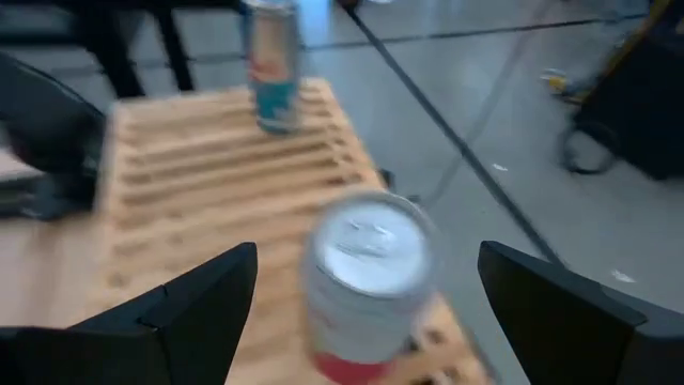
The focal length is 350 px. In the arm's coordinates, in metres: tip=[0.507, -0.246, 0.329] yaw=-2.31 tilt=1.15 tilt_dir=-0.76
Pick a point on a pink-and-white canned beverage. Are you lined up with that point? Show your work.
Pink-and-white canned beverage: at (369, 261)
Where the gripper would land if lowered vertically: (360, 318)
Gap right in the image ≈ 0.003 m
Gap up in the image ≈ 0.019 m
Image right, in the arm's axes = (cos(yaw), sin(yaw)) = (cos(-2.31), sin(-2.31)) = (-0.674, -0.739)
Image up, in the arm's axes = (-sin(yaw), cos(yaw)) = (0.739, -0.674)
Move = gap right × image right + gap up × image up = 0.003 × (-0.674, -0.739) + 0.019 × (0.739, -0.674) = (0.012, -0.015) m
Target = tip + move = (0.507, -0.246) + (0.012, -0.015) = (0.519, -0.261) m
Length of the move = √(0.012² + (-0.015)²) = 0.019 m
Lined up (within 0.02 m)? 0.019 < 0.02, so yes
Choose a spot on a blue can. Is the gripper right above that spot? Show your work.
Blue can: at (271, 36)
Where the gripper would land if lowered vertically: (360, 318)
Gap right in the image ≈ -0.069 m
Gap up in the image ≈ 0.246 m
Image right, in the arm's axes = (cos(yaw), sin(yaw)) = (cos(-2.31), sin(-2.31)) = (-0.674, -0.739)
Image up, in the arm's axes = (-sin(yaw), cos(yaw)) = (0.739, -0.674)
Move = gap right × image right + gap up × image up = -0.069 × (-0.674, -0.739) + 0.246 × (0.739, -0.674) = (0.228, -0.115) m
Target = tip + move = (0.507, -0.246) + (0.228, -0.115) = (0.735, -0.361) m
Length of the move = √(0.228² + (-0.115)²) = 0.255 m
Lined up (within 0.02 m)? 0.255 ≥ 0.02, so no
